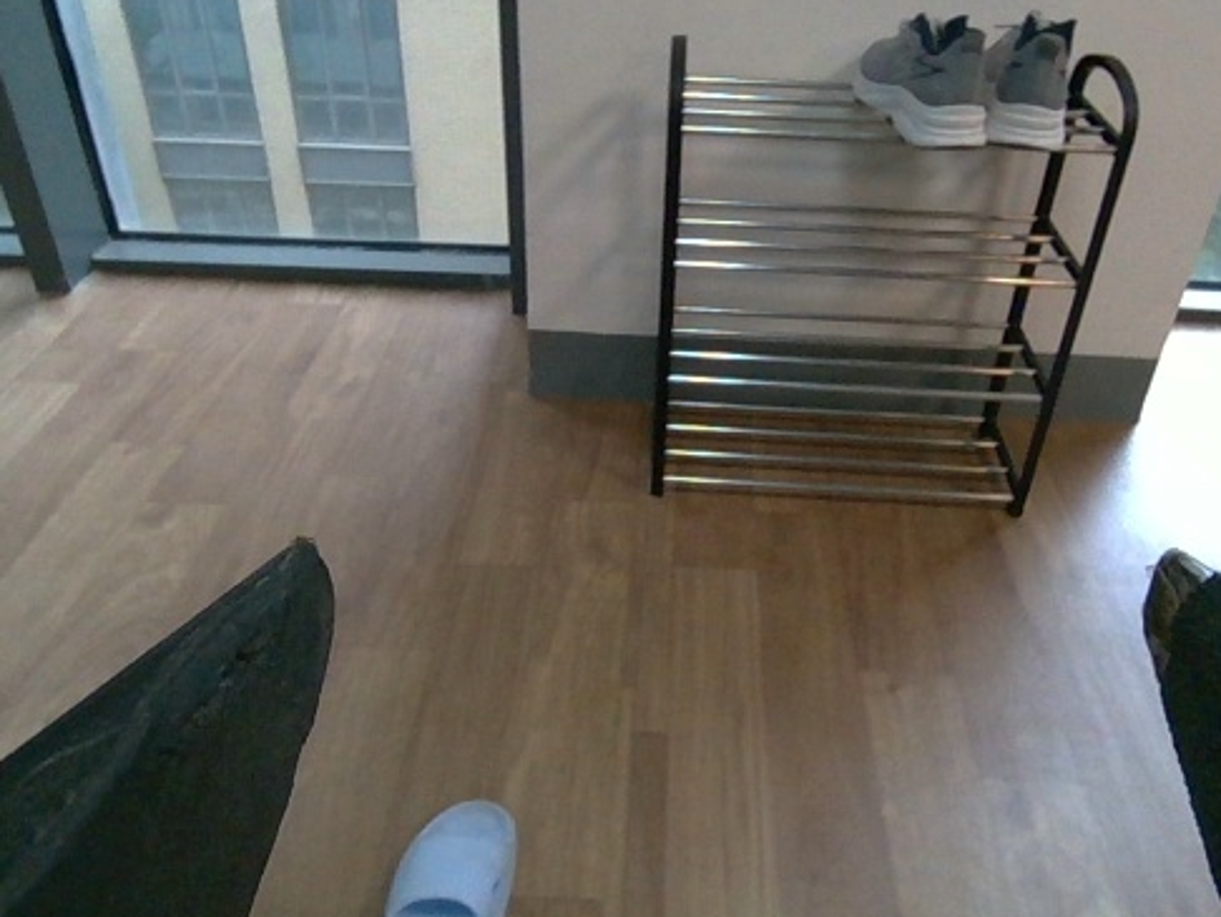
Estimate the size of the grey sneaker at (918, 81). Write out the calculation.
Actual size ~ 13.1 cm
Endpoints: (916, 18), (920, 144)
Size in the image = sqrt((920 - 916)**2 + (144 - 18)**2) = 126 px
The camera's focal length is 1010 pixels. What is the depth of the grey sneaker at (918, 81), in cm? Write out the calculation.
Depth = focal length * actual size / size in the image = 1010 * 13.1 / 126 = 105.0 cm
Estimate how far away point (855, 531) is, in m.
1.138
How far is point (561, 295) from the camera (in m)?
1.335
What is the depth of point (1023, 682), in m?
0.968
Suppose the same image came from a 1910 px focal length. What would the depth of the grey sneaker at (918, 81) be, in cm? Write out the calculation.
Depth = focal length * actual size / size in the image = 1910 * 13.1 / 126 = 198.6 cm
